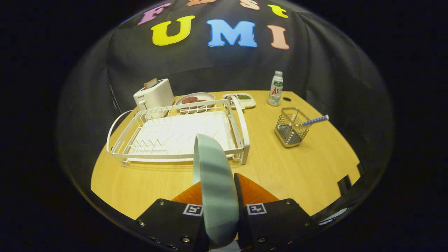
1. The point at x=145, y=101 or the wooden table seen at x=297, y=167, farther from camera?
the point at x=145, y=101
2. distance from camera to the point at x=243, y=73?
approx. 73.5 cm
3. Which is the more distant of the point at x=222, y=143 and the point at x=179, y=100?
the point at x=179, y=100
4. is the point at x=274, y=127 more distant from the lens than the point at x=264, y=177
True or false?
true
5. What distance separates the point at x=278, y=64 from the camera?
approx. 69.6 cm
